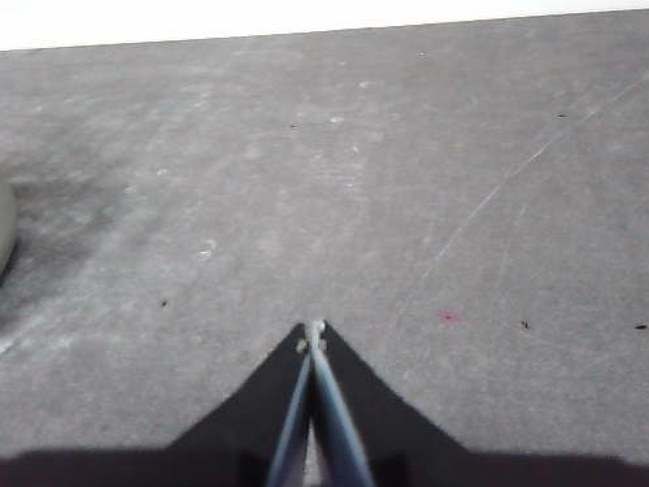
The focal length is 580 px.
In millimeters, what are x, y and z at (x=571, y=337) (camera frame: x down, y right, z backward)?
(44, 117, -283)

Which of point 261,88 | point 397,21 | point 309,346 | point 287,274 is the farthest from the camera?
point 397,21

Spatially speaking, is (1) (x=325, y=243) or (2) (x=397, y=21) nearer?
(1) (x=325, y=243)

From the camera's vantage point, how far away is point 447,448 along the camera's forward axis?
8.2 cm

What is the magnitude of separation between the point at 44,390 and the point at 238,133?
0.950 feet

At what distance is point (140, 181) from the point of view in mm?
459

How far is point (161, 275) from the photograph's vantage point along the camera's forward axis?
0.355 meters

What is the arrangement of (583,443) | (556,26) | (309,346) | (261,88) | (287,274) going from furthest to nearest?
(556,26) → (261,88) → (287,274) → (583,443) → (309,346)

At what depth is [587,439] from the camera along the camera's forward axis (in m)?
0.240

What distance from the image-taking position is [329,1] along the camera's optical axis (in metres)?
0.731

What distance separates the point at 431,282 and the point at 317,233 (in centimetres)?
8.6

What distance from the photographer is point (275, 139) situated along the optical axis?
0.495m

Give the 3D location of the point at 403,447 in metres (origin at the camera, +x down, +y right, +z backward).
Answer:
(0.027, 0.011, -0.080)

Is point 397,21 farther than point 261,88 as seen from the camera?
Yes

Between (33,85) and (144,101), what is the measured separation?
0.181 meters

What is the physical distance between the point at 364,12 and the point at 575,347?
57.2 centimetres

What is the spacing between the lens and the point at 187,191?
438 mm

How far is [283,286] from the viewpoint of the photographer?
1.102 feet

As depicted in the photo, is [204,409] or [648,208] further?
[648,208]

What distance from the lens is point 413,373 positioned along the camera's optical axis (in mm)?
276

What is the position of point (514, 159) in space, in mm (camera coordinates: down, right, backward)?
(-61, 137, -425)

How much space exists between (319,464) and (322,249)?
0.775ft

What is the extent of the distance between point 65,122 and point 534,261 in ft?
1.524
